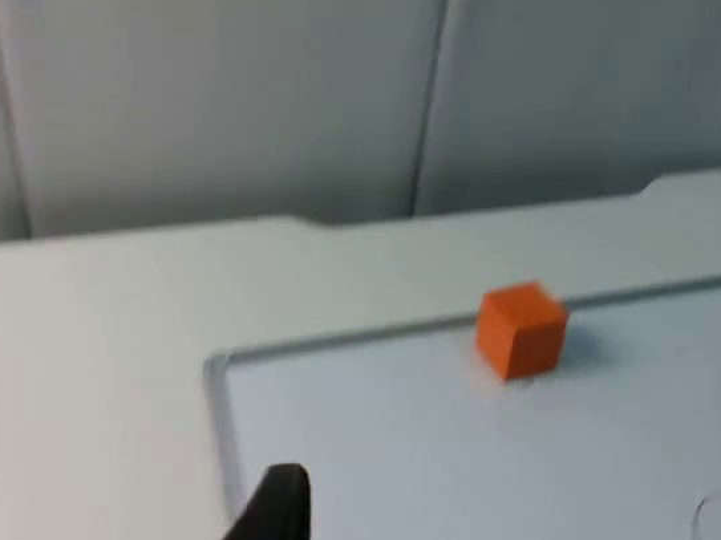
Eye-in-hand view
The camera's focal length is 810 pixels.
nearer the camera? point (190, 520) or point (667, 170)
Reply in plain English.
Point (190, 520), I think.

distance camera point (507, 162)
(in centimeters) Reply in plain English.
90 cm from the camera.

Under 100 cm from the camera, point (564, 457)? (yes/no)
Yes.

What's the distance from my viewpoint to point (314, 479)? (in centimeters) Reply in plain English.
About 54 cm.

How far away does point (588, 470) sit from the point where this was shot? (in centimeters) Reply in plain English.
Maybe 56 cm.

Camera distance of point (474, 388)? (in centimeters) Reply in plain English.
Around 62 cm.

